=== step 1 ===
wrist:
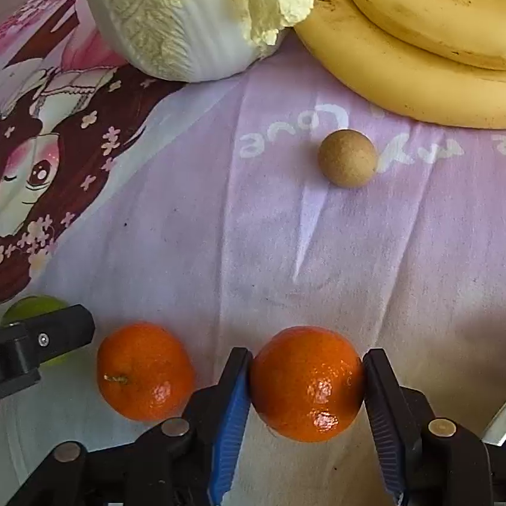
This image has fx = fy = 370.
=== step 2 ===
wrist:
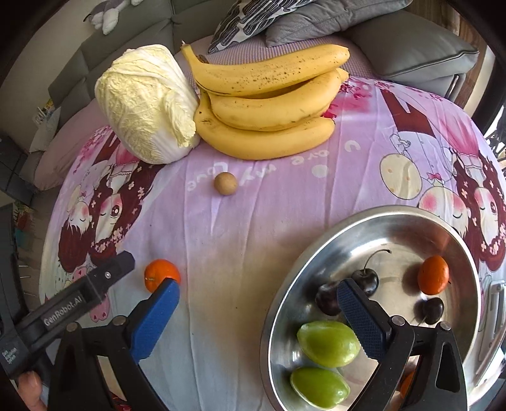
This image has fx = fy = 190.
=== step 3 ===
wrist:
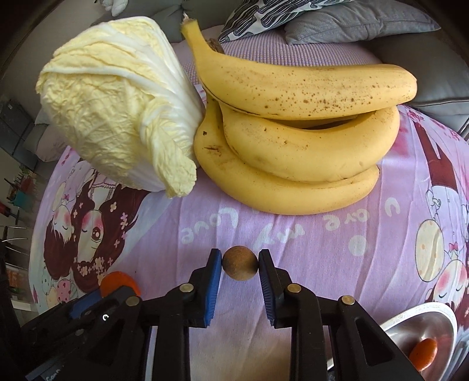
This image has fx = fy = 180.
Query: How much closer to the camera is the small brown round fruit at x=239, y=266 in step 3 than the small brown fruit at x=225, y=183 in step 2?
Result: 8.3 centimetres
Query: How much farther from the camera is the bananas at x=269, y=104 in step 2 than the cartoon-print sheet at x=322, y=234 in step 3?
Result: 3.4 centimetres
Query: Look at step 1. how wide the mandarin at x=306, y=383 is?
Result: 3.4 centimetres
